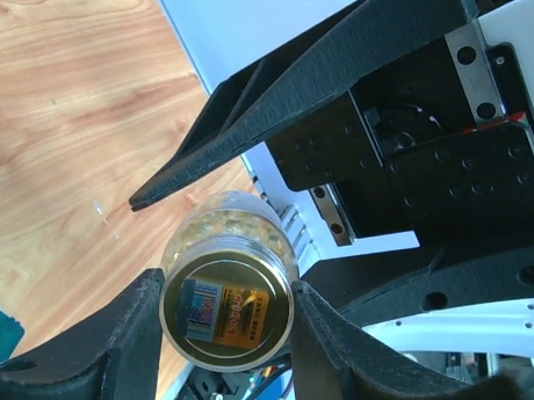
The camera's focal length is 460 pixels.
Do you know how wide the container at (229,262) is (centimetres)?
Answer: 3.6 centimeters
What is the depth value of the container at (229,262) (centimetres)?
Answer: 12.8 centimeters
